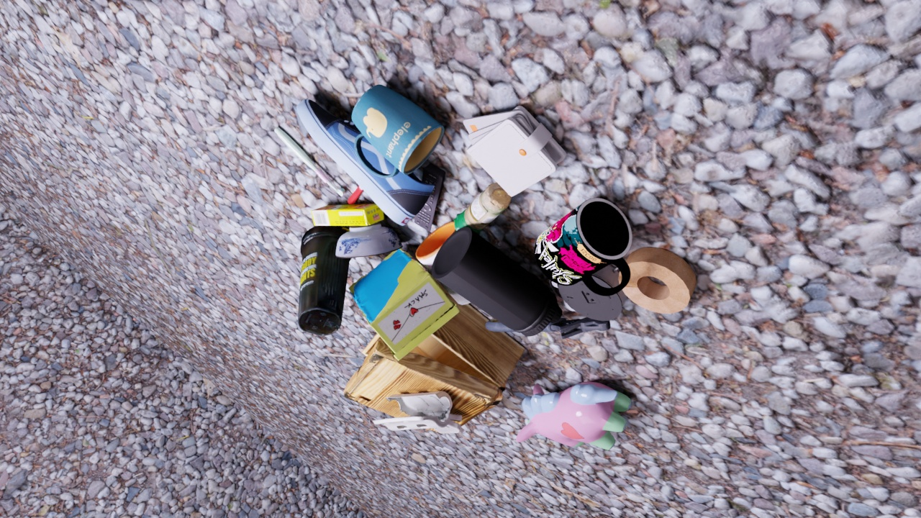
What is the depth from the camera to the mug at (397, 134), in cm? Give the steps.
Edges: (359, 98), (429, 155)
Actual span parallel to the image plane: about 12.0 cm
Span in the image = sqrt((429 - 359)^2 + (155 - 98)^2) = 90 px
Focal length: about 660 px
Distance = focal length * actual span / span in the image = 660 * 12.0 / 90 = 88.0 cm
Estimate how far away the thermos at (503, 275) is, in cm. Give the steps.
Edges: (443, 243), (555, 322)
Actual span parallel to the image plane: about 20.1 cm
Span in the image = sqrt((555 - 443)^2 + (322 - 243)^2) = 137 px
Distance = focal length * actual span / span in the image = 660 * 20.1 / 137 = 96.8 cm
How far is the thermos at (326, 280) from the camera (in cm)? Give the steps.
Edges: (326, 226), (321, 334)
Actual span parallel to the image plane: about 18.9 cm
Span in the image = sqrt((326 - 321)^2 + (334 - 226)^2) = 108 px
Distance = focal length * actual span / span in the image = 660 * 18.9 / 108 = 115.5 cm
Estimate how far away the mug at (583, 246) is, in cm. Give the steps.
Edges: (598, 197), (598, 294)
Actual span parallel to the image plane: about 12.4 cm
Span in the image = 294 - 197 = 97 px
Distance = focal length * actual span / span in the image = 660 * 12.4 / 97 = 84.4 cm
